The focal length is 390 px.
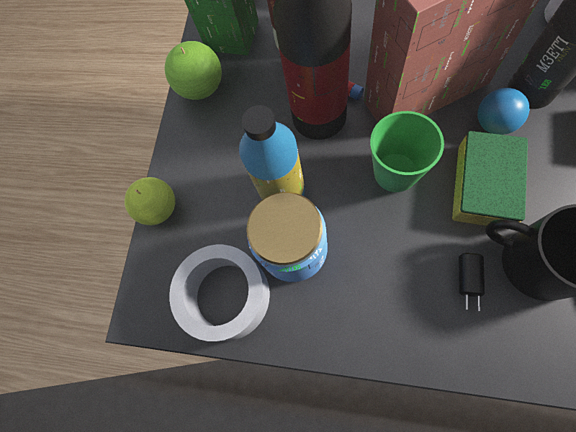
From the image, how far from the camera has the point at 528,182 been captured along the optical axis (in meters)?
0.484

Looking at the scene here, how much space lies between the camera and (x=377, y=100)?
19.58 inches

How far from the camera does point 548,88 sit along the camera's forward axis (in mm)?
472

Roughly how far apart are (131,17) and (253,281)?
1.427 meters

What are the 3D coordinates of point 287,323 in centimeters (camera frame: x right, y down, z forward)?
(0.0, 12.9, 46.5)

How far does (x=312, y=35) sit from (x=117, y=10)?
1.452 meters

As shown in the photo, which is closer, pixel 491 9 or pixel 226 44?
pixel 491 9

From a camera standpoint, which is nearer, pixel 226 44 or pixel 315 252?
pixel 315 252

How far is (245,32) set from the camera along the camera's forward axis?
566 millimetres

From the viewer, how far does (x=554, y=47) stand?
1.394 feet

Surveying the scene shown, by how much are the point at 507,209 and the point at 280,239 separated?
26.0cm

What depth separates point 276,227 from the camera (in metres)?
0.398

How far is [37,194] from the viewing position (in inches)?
50.11

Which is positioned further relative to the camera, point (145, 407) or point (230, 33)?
point (230, 33)

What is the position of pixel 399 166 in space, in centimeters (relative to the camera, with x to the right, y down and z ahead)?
(14.5, -6.4, 50.6)

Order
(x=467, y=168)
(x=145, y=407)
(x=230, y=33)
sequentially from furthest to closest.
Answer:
(x=230, y=33) > (x=467, y=168) > (x=145, y=407)

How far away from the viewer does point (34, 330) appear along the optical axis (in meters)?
1.132

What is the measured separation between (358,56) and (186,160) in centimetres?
29.2

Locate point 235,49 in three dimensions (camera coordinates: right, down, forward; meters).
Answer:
(-0.079, -0.251, 0.585)

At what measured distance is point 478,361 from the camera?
0.429 metres

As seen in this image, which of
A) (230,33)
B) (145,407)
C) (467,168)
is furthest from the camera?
(230,33)

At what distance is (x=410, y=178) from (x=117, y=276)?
99.1 centimetres

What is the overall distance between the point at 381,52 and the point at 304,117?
0.383 ft
